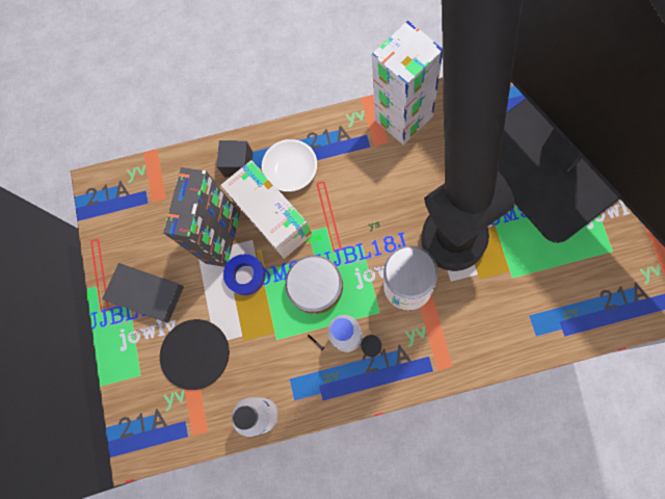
What's the length of the vector from the box at column 202, row 217 to the point at column 217, row 207?
[A] 56 mm
[B] 118 mm
Answer: A
Estimate the distance between the camera and the block at column 233, row 156.
[A] 1780 mm
[B] 3462 mm
[C] 915 mm
Answer: C
For this image, determine the depth of the coaster at column 194, row 355.
[A] 117 mm
[B] 885 mm
[C] 230 mm
[D] 451 mm
Answer: B
